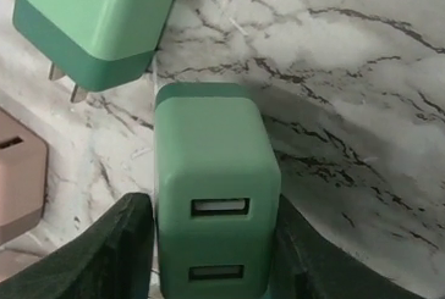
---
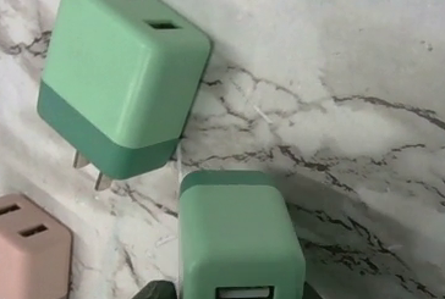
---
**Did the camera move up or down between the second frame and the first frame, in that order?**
down

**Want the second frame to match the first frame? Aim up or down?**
down

